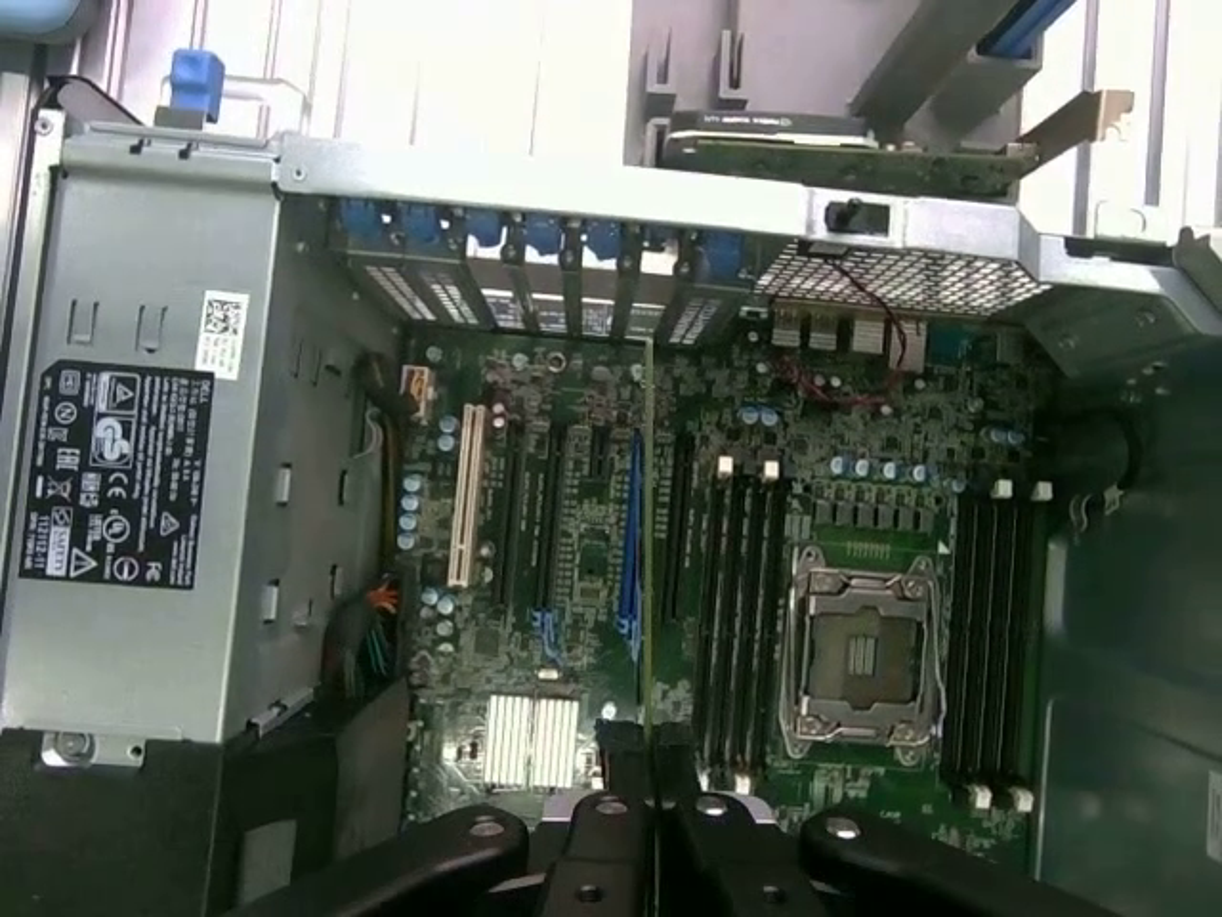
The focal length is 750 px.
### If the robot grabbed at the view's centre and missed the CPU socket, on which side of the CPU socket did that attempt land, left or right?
Left.

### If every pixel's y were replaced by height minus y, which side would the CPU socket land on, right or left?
Right.

